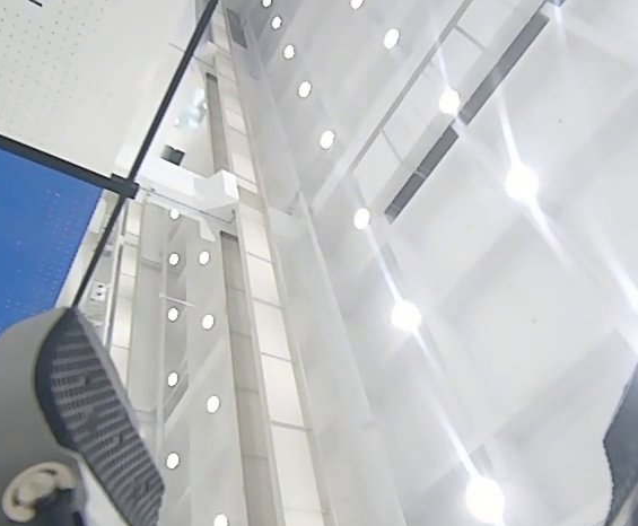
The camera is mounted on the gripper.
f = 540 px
What's the range from the camera to the point at (8, 317)? (in m) Approximately 2.68 meters
Work out how far the point at (116, 78) is from the camera's viewpoint. (in m) Approximately 2.18 meters
From this vantage point, how far off is the point at (67, 195)? (in m) Approximately 2.40 meters
Let me know the depth of the point at (3, 113). (in m) Approximately 2.18 meters
What's the camera depth reading for the point at (6, 245)? (in m) Approximately 2.48 meters
distance the point at (6, 245) and the point at (67, 195)
(in m) Approximately 0.38 meters
